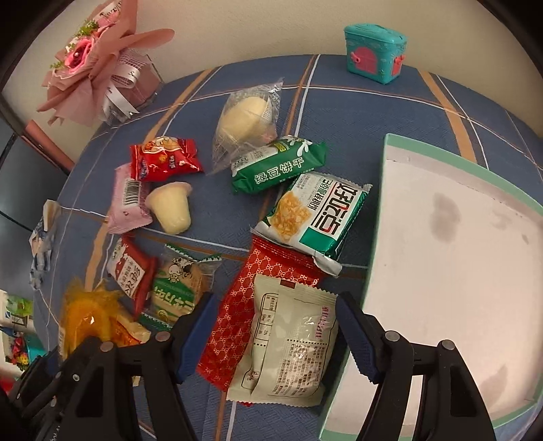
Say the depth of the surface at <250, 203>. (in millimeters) The depth is 177 mm.
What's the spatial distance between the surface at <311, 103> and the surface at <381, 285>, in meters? My estimate is 0.209 m.
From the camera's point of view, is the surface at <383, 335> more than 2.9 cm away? yes
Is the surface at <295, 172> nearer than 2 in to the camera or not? no
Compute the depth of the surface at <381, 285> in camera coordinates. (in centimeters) I'd say 13.0 cm.
